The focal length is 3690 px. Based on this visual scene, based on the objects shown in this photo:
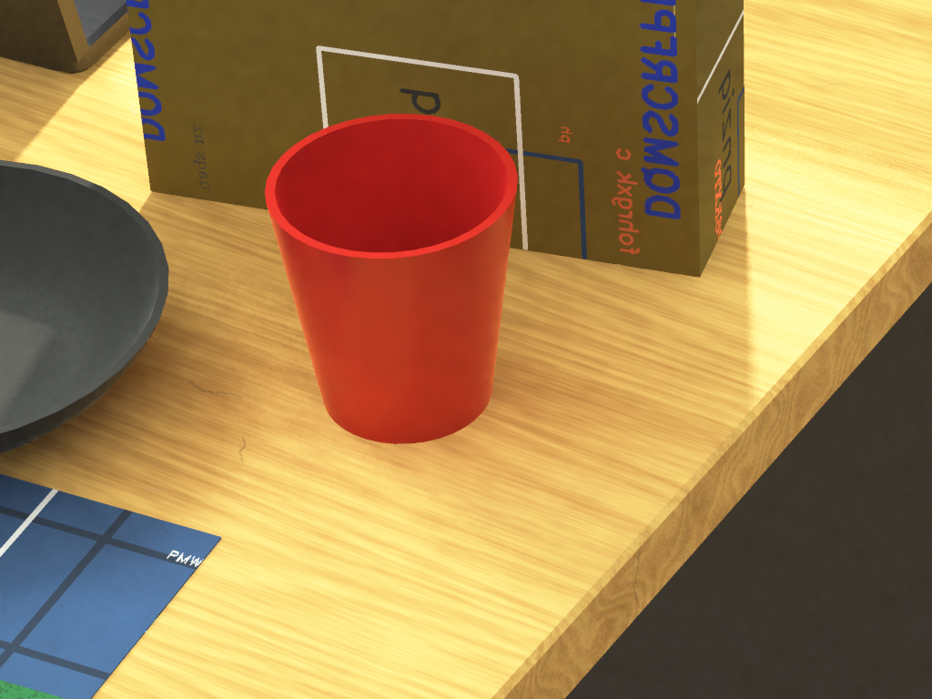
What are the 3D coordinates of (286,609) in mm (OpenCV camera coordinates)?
(-53, 77, 1086)

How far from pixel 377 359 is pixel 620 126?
4.81 inches

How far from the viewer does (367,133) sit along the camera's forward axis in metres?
1.15

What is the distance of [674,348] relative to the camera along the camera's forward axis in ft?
3.86

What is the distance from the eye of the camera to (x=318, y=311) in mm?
1117

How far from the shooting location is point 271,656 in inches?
42.13

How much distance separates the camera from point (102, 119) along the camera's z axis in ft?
4.26

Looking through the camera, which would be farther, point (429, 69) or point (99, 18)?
point (99, 18)

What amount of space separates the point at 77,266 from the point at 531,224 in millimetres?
149

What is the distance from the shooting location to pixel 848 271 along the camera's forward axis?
3.951 ft

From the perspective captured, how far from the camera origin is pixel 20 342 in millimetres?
1190

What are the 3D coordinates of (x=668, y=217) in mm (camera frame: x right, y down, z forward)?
(66, -43, 1195)

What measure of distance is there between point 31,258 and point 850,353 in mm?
270

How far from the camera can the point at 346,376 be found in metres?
1.13

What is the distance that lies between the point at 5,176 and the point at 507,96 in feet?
0.56

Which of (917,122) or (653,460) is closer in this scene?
(653,460)

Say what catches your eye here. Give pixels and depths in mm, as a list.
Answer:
- cup (402, 308): 1103 mm
